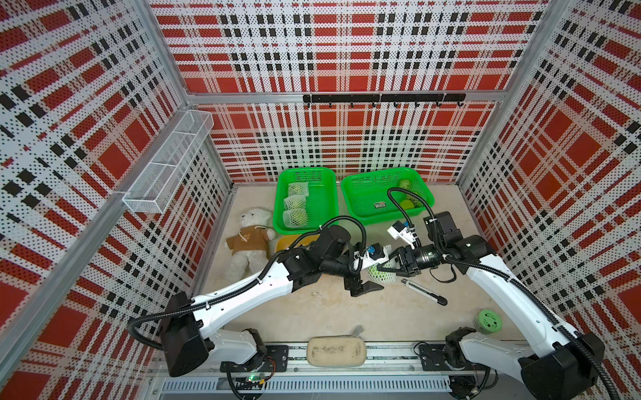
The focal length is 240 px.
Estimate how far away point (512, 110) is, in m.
0.918
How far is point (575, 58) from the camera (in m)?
0.677
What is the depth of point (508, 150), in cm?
93.7
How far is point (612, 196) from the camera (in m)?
0.590
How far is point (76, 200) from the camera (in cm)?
53.8
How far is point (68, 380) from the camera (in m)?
0.519
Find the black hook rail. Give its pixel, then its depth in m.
(351, 98), 0.895 m
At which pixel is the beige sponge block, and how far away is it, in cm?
(325, 351), 72.5 cm
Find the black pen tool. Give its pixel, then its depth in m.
(439, 299), 0.859 m
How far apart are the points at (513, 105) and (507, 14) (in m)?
0.302
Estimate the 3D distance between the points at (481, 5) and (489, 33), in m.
0.089
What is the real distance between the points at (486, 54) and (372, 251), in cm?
78.9
